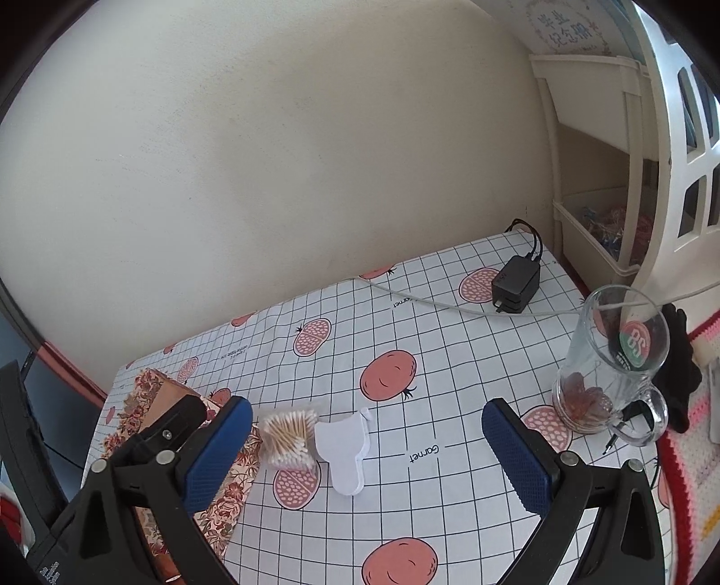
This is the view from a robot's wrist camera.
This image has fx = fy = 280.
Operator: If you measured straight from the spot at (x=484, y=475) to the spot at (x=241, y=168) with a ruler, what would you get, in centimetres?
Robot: 52.8 cm.
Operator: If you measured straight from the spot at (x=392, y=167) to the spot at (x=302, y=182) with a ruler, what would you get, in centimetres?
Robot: 14.7 cm.
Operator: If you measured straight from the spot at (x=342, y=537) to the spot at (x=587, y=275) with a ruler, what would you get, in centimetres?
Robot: 51.4 cm.
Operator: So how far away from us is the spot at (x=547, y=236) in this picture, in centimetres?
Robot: 45.4 cm.
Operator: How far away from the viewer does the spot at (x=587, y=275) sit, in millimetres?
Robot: 355 mm.
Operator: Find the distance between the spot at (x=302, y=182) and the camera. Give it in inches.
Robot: 15.9 in.
